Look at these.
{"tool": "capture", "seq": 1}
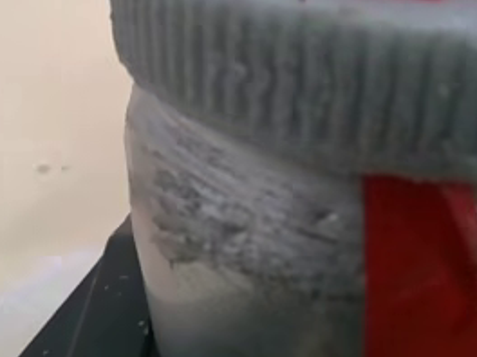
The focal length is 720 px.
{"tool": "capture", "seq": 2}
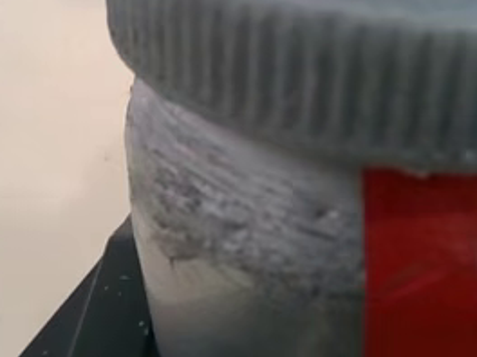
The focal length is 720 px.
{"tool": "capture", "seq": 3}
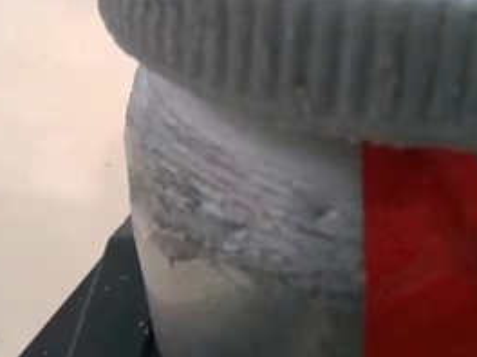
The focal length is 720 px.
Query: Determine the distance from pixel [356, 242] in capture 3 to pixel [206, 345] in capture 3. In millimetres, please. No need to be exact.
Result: 15 mm
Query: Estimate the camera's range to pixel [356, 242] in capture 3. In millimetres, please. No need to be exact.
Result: 53 mm
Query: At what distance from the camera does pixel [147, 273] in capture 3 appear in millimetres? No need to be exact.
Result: 62 mm
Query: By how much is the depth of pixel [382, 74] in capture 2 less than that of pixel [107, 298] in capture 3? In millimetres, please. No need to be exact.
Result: 21 mm
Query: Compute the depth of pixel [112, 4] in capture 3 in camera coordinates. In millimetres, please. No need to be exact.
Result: 58 mm
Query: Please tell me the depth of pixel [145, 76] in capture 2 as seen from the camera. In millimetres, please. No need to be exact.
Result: 58 mm
